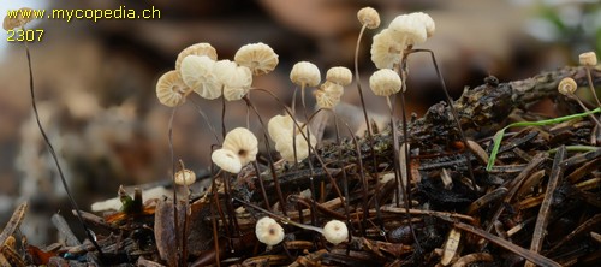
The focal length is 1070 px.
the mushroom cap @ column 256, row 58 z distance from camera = 16.0 centimeters
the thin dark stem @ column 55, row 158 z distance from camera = 16.9 centimeters
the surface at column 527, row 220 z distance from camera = 16.8 centimeters
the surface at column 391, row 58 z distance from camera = 16.7 centimeters
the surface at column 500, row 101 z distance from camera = 18.9 centimeters
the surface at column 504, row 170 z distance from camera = 17.5 centimeters
